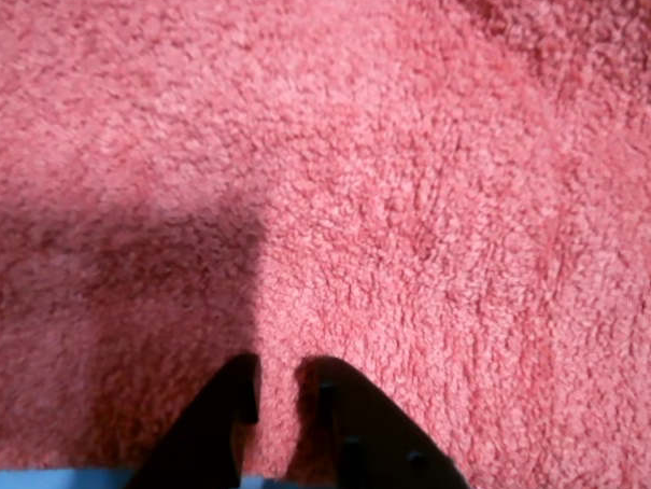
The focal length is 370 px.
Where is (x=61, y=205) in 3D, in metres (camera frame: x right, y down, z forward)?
(-0.046, -0.007, 0.063)

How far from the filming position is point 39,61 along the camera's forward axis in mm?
62

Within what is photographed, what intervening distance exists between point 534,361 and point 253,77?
0.072 m

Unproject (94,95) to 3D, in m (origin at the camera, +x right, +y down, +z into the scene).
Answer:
(-0.038, -0.025, 0.062)

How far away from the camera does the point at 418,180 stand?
66 millimetres

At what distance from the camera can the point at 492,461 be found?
0.070 m

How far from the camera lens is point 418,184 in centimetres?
6.6

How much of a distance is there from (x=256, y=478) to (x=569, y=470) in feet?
0.197

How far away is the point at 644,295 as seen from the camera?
7.3 cm

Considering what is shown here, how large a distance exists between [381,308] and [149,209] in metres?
0.046

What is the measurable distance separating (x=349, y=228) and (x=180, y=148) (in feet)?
0.105

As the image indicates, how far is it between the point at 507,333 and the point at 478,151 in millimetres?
34

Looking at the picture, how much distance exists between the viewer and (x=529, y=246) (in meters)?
0.068

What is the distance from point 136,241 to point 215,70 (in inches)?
1.24

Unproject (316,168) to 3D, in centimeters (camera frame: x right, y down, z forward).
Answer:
(-0.2, -1.3, 6.5)

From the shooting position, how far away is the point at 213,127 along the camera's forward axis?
62 mm

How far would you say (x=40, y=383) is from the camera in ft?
0.214

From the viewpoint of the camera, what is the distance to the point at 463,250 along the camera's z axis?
2.66 inches
